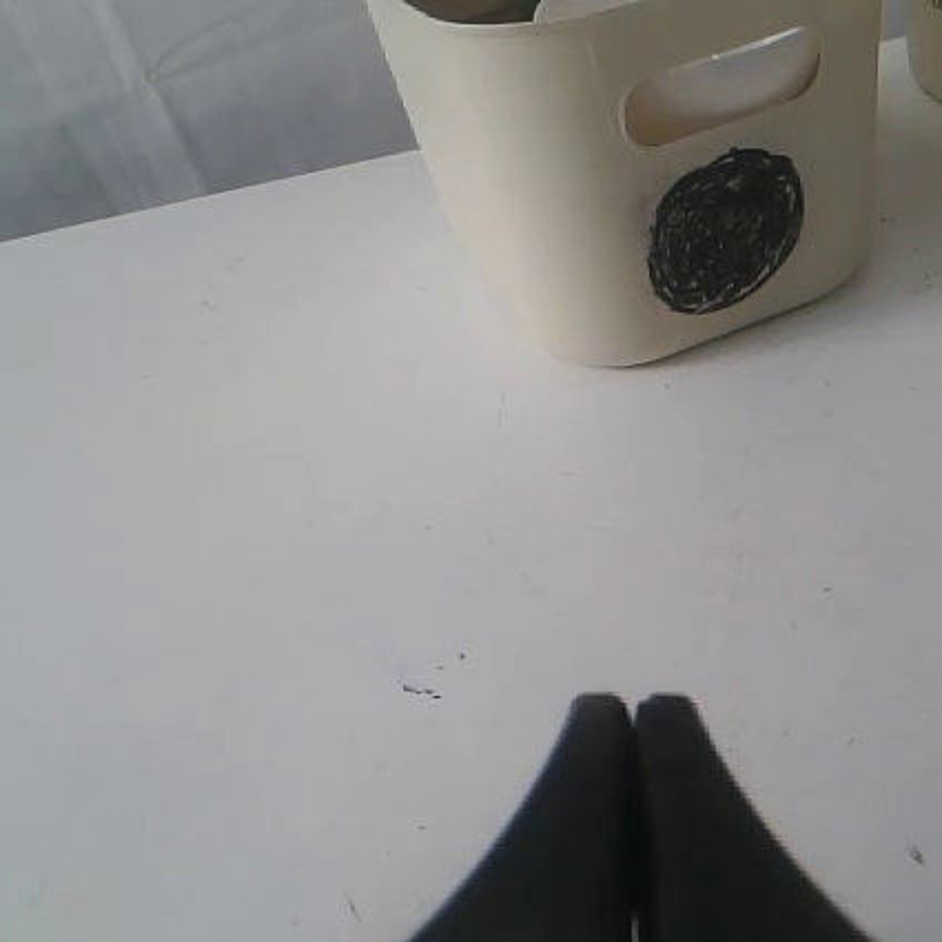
Question: how far away is the circle bin located at (x=643, y=231) from the camera in this shot
Answer: 41.7 cm

Question: Could a parallel gripper set to 5 cm close around the black scribbled circle? True or false?
Answer: False

Question: Give the depth of the black scribbled circle relative to the camera.
Answer: 43.0 cm

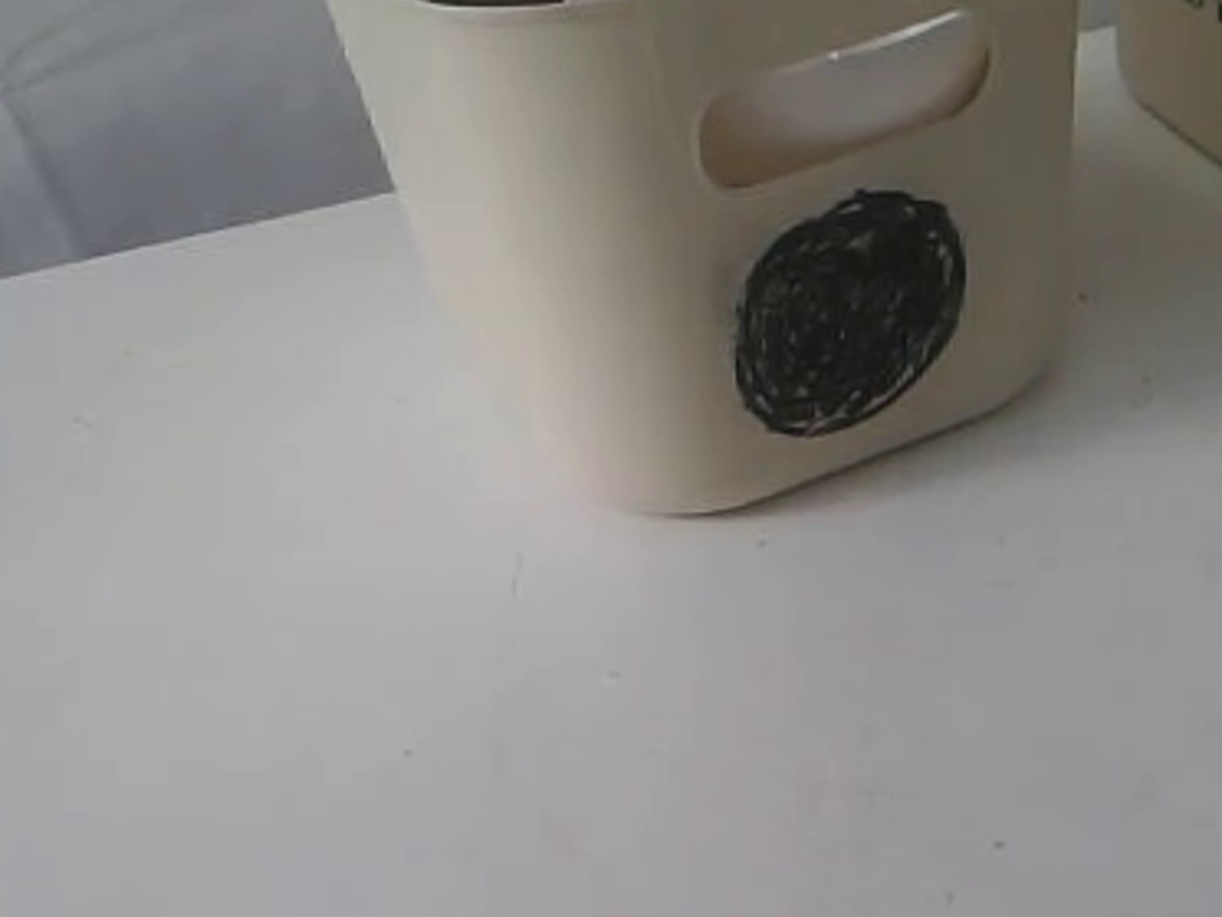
Question: how far away is the black scribbled circle located at (x=849, y=307) from the camera in this shot
Answer: 43.0 cm

Question: Give the depth of the circle bin located at (x=727, y=297) relative to the camera.
Answer: 41.4 cm

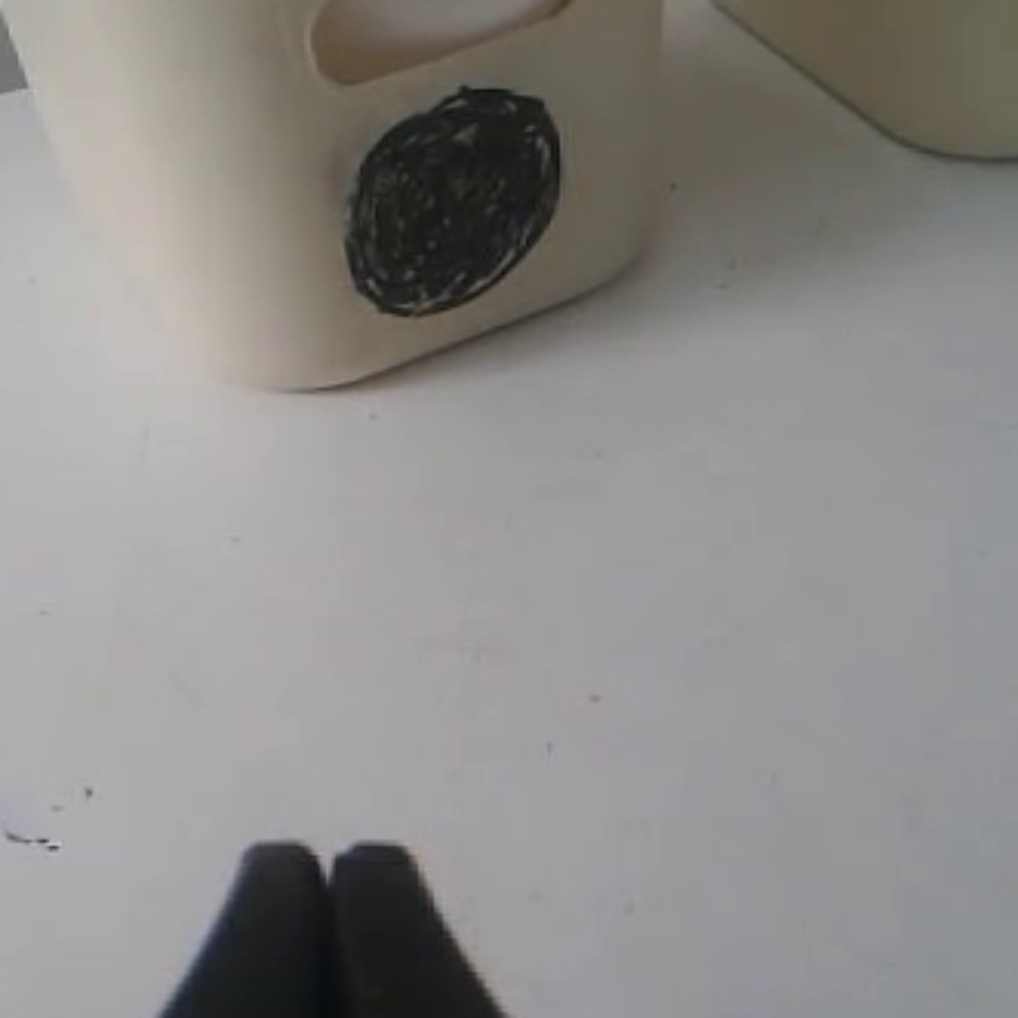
Question: how far away is the black scribbled circle located at (x=456, y=189) from the camera in this shot
Answer: 42.9 cm

Question: Give the depth of the circle bin located at (x=349, y=186) relative to the camera.
Answer: 41.5 cm

